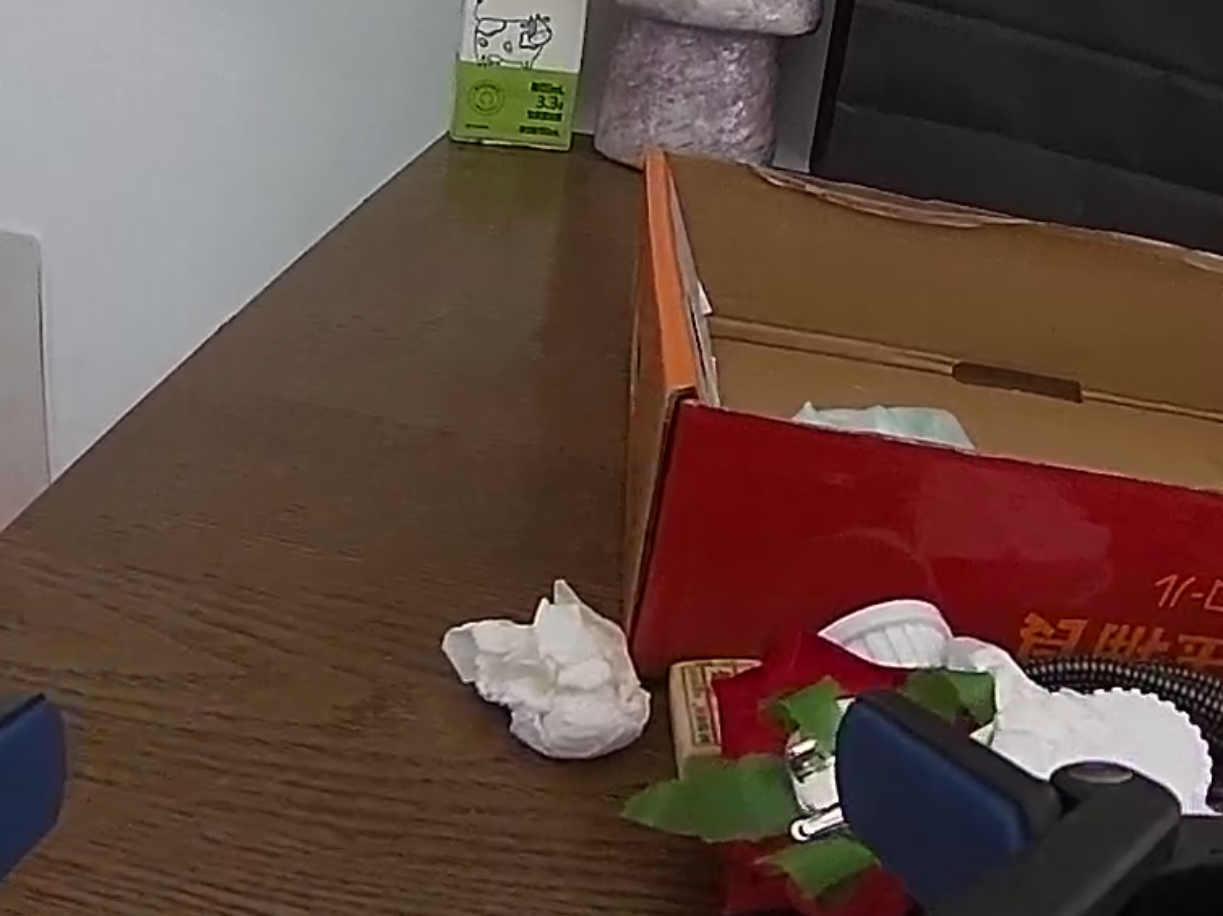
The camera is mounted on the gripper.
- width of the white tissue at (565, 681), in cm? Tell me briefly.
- Around 3.0cm, I'd say.
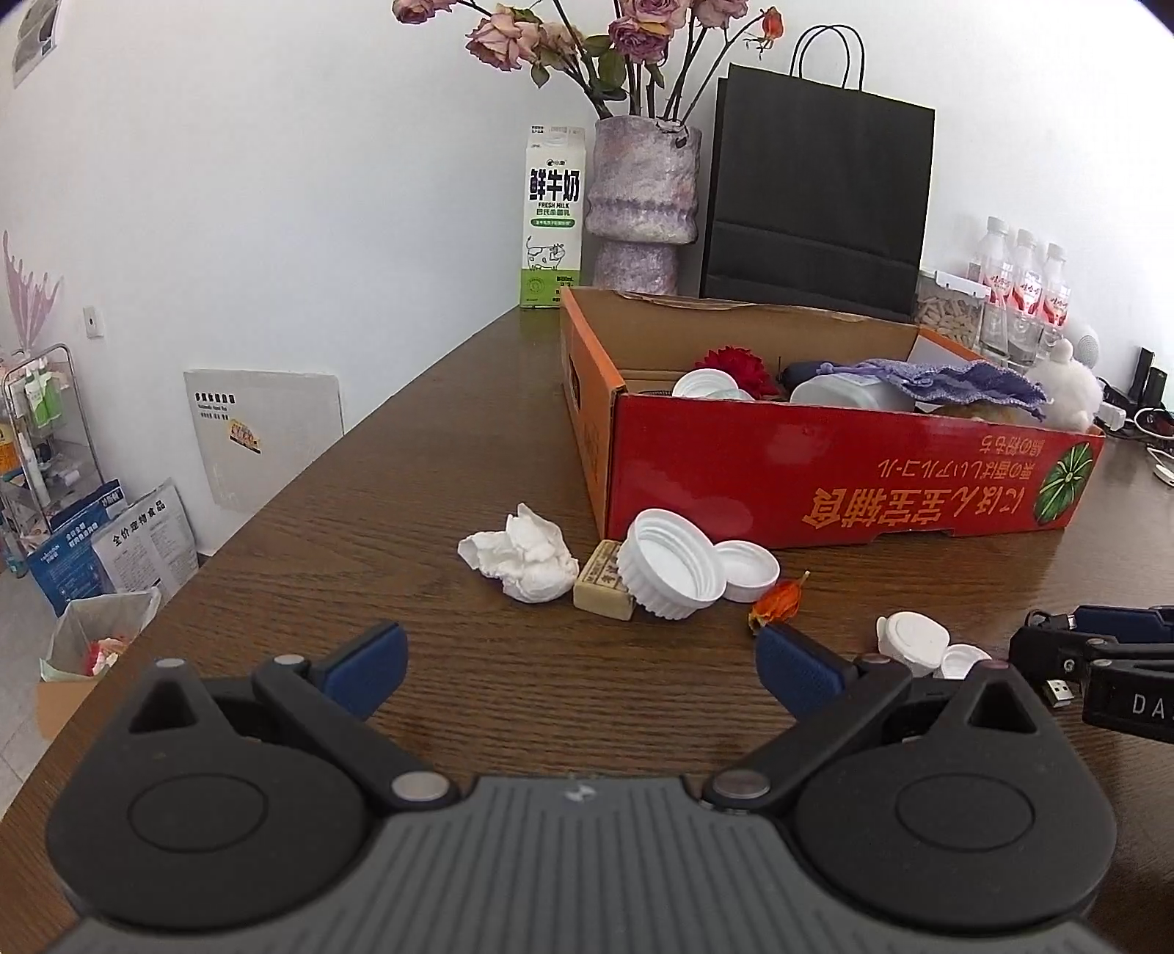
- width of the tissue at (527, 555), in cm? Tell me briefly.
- Around 3.1cm, I'd say.
